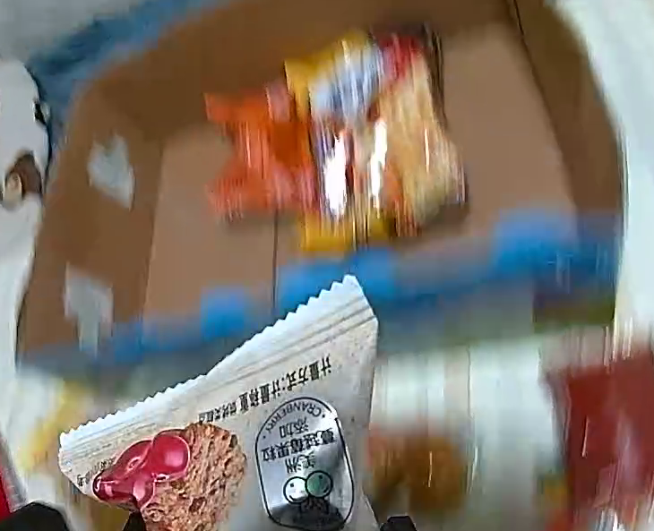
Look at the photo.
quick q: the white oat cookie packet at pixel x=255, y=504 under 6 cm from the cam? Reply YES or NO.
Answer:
NO
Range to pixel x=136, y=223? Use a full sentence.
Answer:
Pixel x=136, y=223 has a depth from the camera of 45.9 cm.
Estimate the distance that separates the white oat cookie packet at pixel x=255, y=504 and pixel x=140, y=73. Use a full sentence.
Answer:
Taking depth into account, the white oat cookie packet at pixel x=255, y=504 and pixel x=140, y=73 are 43.6 cm apart.
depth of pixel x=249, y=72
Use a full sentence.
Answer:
Pixel x=249, y=72 sits 46.1 cm from the camera.
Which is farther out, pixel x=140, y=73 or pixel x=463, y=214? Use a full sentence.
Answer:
Of pixel x=140, y=73 and pixel x=463, y=214, the camera is farther from pixel x=140, y=73.
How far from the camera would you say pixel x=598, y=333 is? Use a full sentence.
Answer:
In camera coordinates, pixel x=598, y=333 has a depth of 27.8 cm.
